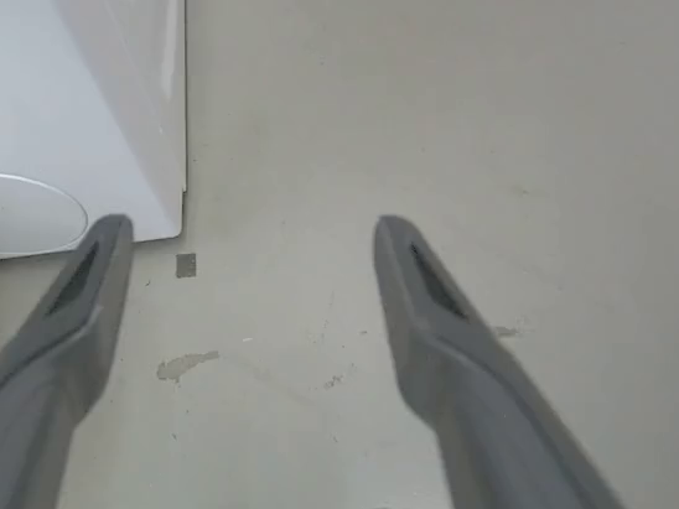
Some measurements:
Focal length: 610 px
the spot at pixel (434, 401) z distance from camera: 9 centimetres.
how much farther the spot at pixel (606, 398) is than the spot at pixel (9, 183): 7 centimetres.
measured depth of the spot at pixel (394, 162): 51 centimetres.
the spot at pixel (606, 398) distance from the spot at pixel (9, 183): 40 centimetres.
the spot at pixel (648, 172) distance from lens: 50 centimetres.
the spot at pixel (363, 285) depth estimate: 46 centimetres.
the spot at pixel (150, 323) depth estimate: 45 centimetres.
